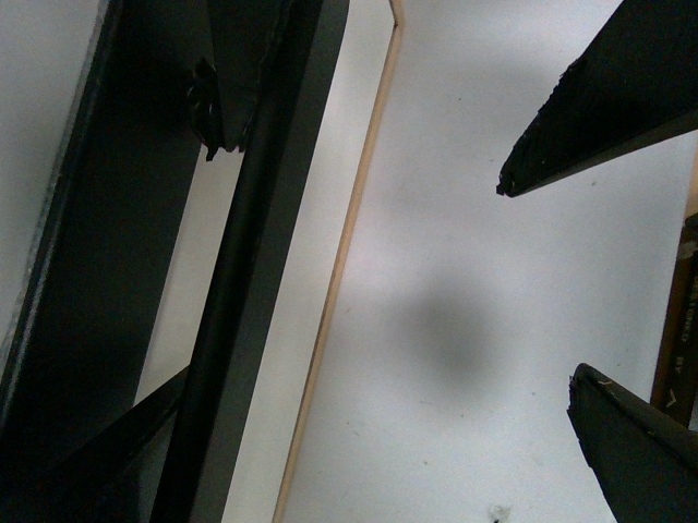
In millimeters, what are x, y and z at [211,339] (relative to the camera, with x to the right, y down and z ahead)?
(-21, 11, 66)

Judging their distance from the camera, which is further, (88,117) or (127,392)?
(127,392)

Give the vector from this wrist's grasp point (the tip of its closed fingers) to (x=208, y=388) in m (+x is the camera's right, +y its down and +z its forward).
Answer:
(-0.030, -0.003, -0.035)

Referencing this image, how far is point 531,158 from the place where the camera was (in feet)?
0.35

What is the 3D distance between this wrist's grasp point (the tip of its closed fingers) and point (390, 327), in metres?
0.13

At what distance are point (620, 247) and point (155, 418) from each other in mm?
209

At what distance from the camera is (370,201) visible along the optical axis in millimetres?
241

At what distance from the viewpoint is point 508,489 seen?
204 mm

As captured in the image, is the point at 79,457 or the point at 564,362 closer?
the point at 79,457

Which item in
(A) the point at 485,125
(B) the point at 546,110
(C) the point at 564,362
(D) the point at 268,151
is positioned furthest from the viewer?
(A) the point at 485,125

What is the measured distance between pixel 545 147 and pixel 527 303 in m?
0.12

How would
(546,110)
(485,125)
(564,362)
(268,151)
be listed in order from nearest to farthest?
(268,151)
(546,110)
(564,362)
(485,125)

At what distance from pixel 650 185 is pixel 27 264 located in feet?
0.78

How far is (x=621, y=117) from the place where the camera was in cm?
8.2

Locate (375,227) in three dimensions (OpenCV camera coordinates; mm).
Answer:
(15, -22, 238)

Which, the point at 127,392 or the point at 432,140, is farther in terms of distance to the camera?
the point at 432,140

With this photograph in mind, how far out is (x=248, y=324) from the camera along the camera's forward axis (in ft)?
0.23

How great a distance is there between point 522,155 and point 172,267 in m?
0.10

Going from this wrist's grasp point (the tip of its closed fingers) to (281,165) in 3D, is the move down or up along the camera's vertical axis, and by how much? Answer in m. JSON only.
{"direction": "up", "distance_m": 0.037}

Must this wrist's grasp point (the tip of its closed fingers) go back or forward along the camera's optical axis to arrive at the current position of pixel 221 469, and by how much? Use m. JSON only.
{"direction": "back", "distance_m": 0.023}

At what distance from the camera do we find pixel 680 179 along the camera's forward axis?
0.20 m

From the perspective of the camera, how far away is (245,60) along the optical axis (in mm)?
68

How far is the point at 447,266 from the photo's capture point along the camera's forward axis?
0.22 metres

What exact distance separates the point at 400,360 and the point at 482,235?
76mm

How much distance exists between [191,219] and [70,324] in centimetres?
4.3

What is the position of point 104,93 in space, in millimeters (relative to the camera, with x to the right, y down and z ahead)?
(-45, -32, 80)

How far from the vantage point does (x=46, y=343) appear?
0.262ft
